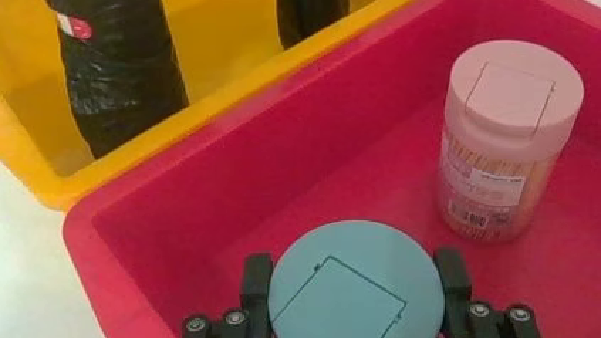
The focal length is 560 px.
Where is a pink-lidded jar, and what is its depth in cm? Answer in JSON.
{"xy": [506, 135], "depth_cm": 20.0}
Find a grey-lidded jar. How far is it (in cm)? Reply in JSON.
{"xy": [353, 301], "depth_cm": 14.4}
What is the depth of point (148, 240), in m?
0.22
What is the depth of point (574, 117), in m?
0.20
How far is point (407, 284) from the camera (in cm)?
14.7
